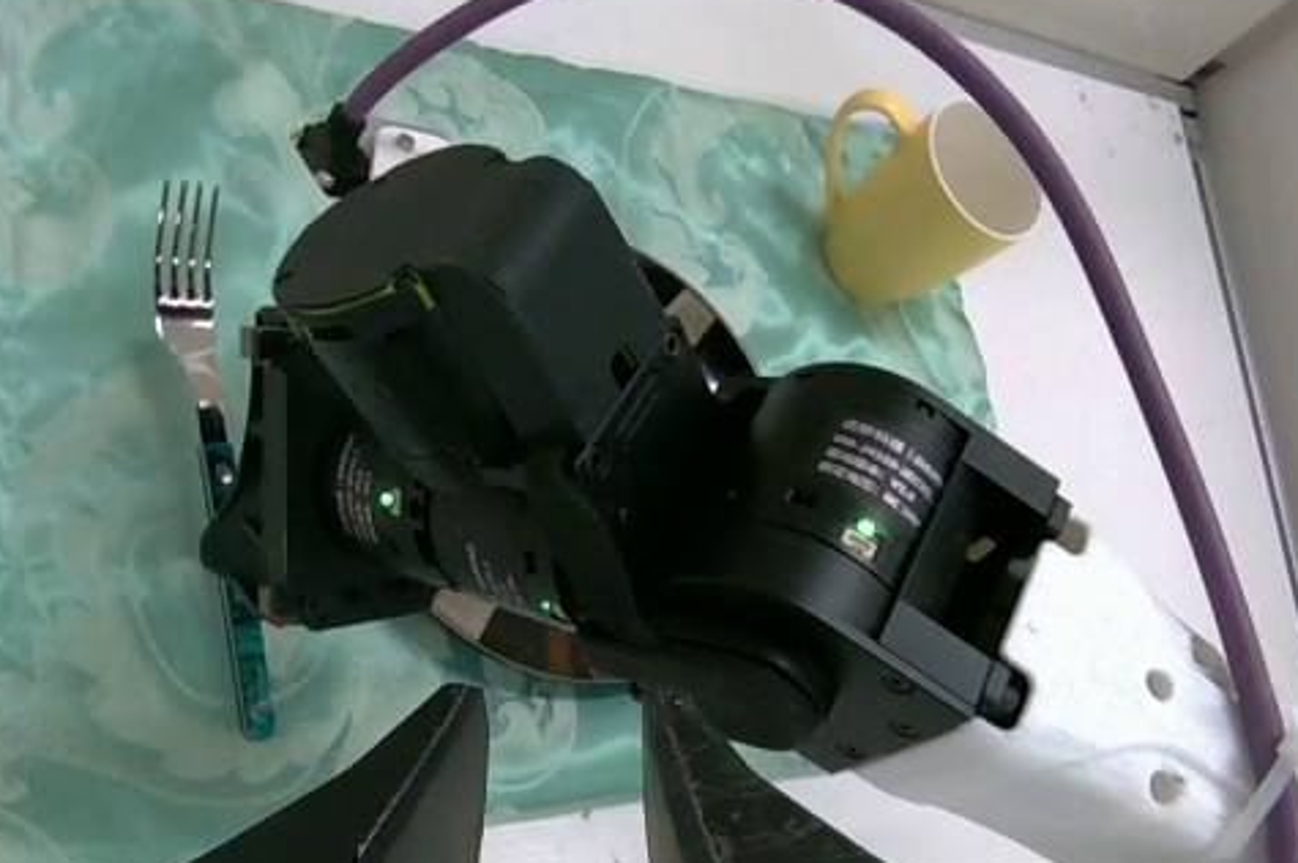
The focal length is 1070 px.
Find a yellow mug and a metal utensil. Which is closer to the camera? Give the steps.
Yellow mug: pixel (955, 192), depth ≈ 58.3 cm
Metal utensil: pixel (189, 203), depth ≈ 45.5 cm
Comparison: 45.5 < 58.3
Closer: metal utensil
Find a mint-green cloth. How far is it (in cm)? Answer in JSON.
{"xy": [80, 83], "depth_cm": 44.7}
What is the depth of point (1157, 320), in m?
0.755
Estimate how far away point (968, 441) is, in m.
0.235
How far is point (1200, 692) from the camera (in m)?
0.236
